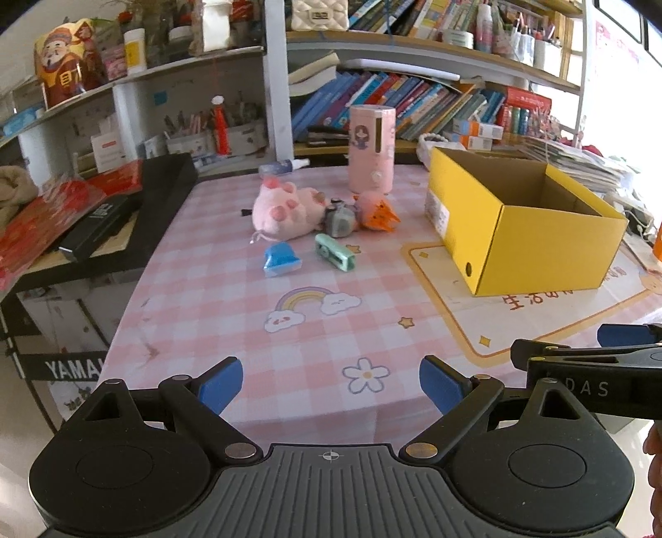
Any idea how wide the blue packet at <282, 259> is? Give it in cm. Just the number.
4.0
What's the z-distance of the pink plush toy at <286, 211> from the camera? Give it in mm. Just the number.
384
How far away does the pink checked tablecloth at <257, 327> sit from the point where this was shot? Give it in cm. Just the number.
30.6
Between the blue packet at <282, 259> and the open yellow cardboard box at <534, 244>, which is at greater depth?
blue packet
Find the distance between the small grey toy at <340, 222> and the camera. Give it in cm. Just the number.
41.4
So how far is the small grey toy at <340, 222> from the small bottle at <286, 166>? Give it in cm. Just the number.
30.6
